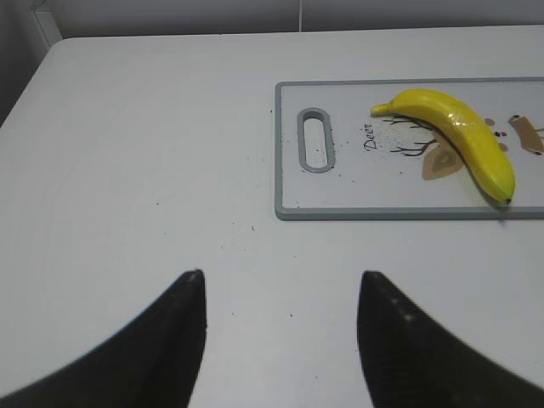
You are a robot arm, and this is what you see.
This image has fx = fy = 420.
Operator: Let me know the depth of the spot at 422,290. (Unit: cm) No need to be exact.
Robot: 36 cm
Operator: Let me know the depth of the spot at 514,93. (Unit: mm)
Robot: 529 mm
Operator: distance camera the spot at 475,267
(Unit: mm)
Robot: 378 mm
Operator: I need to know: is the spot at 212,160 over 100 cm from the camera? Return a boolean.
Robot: false
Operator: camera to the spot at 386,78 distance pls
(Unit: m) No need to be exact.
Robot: 0.56 m
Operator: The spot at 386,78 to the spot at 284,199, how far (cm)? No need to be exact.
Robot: 25 cm
